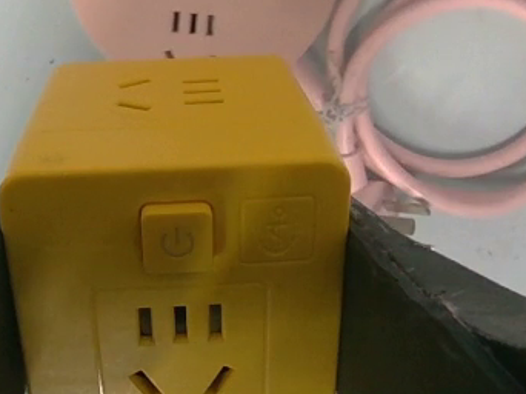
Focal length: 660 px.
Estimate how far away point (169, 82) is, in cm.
14.4
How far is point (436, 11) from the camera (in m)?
0.252
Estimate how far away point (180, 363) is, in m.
0.116
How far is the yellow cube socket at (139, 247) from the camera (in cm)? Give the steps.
True span ~ 5.6 cm
Edges: (8, 254), (343, 238)
Apparent span = sqrt((343 - 8)**2 + (254 - 238)**2) = 335 px
Depth = focal length * true span / apparent span = 660 * 5.6 / 335 = 11.0 cm
